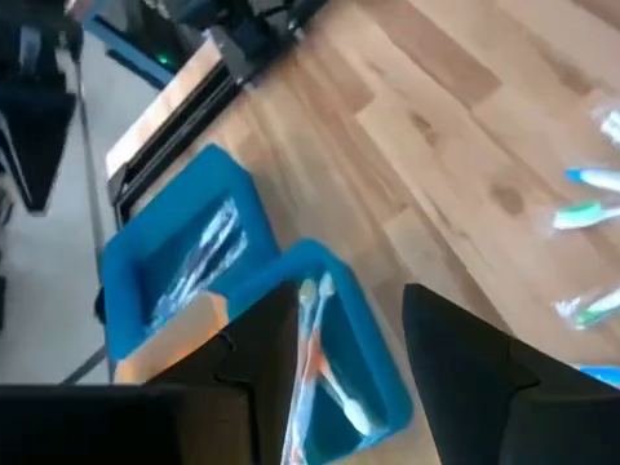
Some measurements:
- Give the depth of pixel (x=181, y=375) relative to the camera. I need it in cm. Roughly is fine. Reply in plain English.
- Around 6 cm.
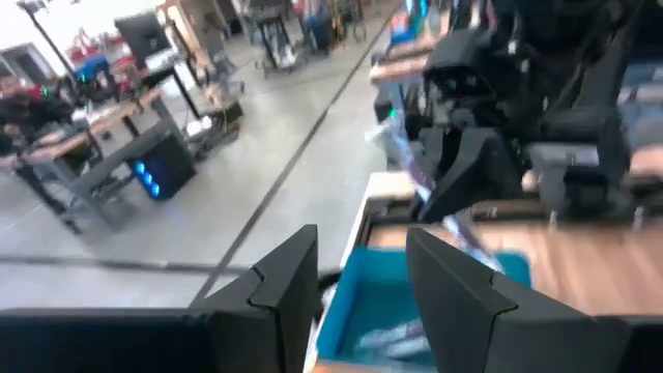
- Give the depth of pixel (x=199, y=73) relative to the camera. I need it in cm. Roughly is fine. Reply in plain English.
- Around 500 cm.
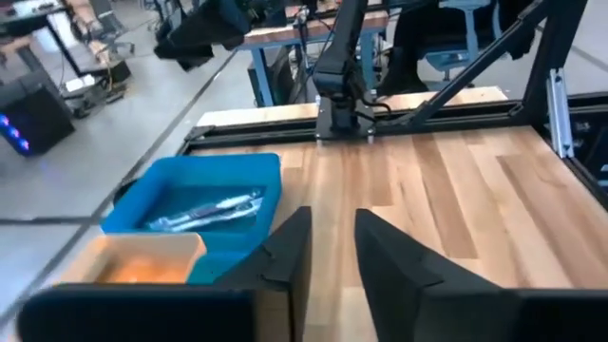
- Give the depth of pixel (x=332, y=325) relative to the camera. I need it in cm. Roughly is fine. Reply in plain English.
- Around 36 cm.
